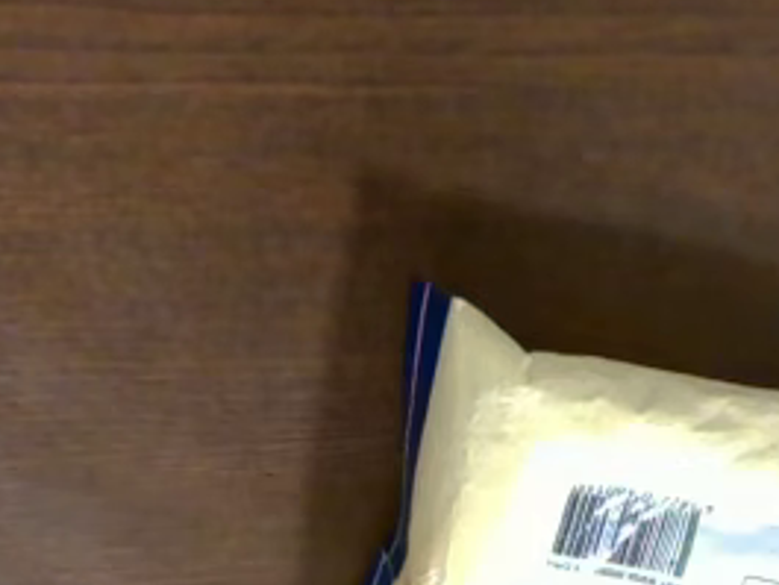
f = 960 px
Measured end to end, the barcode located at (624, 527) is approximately 2.5 cm.
